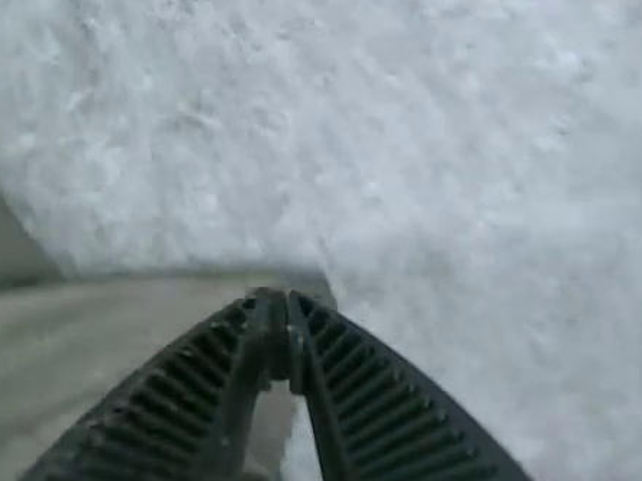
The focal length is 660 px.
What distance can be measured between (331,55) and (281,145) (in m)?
0.03

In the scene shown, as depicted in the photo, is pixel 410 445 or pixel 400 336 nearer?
pixel 410 445

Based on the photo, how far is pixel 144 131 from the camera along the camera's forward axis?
0.517 feet

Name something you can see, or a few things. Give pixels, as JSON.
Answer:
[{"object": "olive shirt", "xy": [3, 374]}]

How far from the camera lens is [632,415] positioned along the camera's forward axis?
7.88 inches

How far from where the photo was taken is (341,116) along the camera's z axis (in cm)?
15.9

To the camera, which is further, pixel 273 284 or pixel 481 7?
pixel 273 284

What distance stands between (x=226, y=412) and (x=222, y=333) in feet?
0.06

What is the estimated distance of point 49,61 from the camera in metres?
0.15

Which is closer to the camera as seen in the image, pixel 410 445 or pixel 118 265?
pixel 410 445

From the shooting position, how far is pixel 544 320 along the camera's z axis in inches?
7.29

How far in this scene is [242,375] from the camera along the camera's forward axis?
0.366 feet

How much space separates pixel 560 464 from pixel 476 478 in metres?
0.13

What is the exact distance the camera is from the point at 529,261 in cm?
17.8

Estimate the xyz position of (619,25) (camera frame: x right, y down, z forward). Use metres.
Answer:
(0.071, -0.051, 0.155)

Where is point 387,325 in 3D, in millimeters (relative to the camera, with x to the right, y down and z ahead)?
(18, 23, 182)

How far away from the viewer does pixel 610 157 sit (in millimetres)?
168
